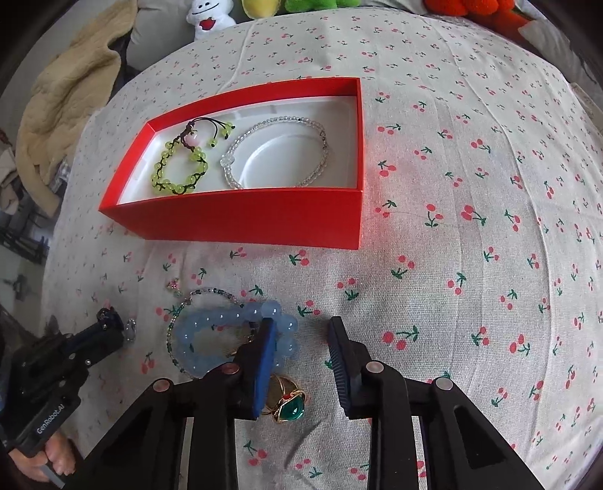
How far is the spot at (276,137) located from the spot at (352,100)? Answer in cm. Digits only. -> 5.4
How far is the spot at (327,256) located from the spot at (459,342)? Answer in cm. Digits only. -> 8.8
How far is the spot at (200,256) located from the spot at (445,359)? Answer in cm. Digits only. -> 16.2
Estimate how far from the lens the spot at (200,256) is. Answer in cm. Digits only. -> 14.9
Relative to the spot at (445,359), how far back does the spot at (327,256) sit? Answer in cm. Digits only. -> 3.4
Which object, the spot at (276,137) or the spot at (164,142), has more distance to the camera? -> spot at (164,142)
